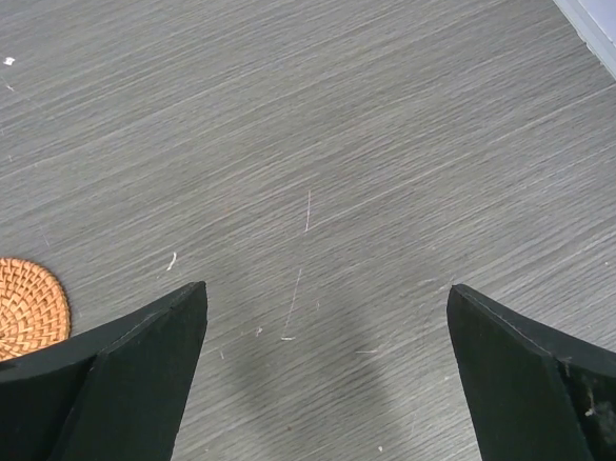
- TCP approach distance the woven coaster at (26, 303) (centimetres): 5
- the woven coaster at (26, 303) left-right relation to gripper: left
